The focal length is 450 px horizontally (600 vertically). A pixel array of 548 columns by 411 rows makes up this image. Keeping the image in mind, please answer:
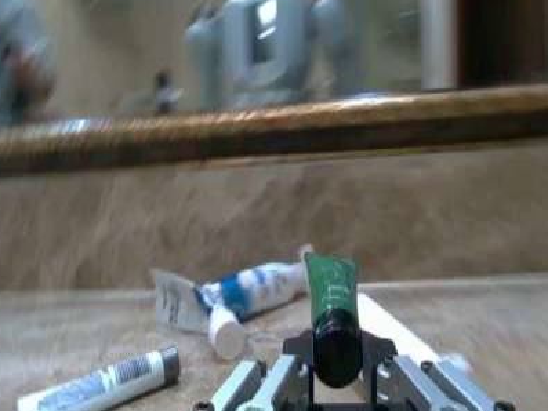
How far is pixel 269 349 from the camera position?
17.02 inches

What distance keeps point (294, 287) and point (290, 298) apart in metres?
0.011

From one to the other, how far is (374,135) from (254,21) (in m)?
0.702

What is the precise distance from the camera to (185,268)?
24.24 inches

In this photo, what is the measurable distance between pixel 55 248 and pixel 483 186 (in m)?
0.576

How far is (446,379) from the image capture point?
152 mm

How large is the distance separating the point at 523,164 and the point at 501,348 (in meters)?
0.220

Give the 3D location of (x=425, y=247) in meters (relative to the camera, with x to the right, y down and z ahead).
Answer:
(0.193, 0.040, 0.552)

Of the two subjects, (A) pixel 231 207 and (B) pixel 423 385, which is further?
(A) pixel 231 207

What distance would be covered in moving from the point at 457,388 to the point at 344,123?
0.422 metres

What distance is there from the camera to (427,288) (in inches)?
20.99

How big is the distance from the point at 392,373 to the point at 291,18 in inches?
46.35

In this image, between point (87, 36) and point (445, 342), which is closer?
point (445, 342)

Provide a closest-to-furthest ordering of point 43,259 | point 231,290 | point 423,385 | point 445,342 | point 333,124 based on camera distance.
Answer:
point 423,385 → point 445,342 → point 231,290 → point 333,124 → point 43,259

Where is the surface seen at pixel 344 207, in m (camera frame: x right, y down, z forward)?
(0.091, 0.002, 0.568)

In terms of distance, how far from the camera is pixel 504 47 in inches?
53.67

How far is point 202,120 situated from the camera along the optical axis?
57.5 cm

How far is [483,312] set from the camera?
0.452 meters

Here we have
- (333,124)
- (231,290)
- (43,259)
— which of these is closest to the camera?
(231,290)

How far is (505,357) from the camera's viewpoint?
0.365 metres

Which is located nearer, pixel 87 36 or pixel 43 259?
pixel 87 36

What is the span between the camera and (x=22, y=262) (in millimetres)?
663

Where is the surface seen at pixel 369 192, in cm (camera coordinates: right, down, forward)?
(12.2, -1.2, 56.0)
